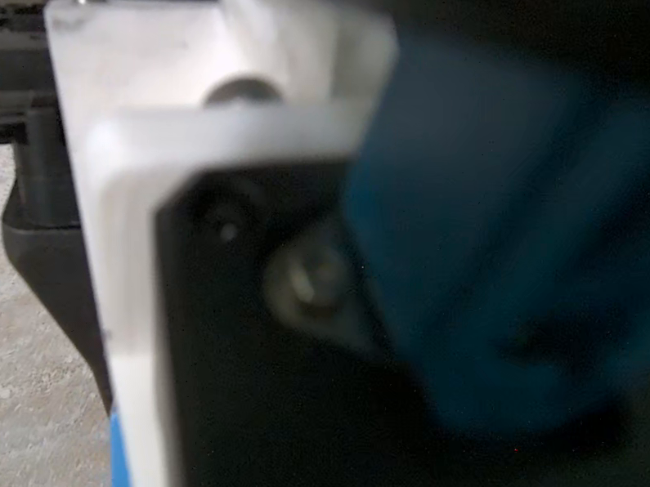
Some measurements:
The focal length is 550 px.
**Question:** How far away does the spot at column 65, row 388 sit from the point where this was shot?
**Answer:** 17.2 centimeters.

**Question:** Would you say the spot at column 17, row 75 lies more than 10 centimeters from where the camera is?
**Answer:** no

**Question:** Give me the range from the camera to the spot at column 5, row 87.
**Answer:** Somewhere near 7.8 centimeters.

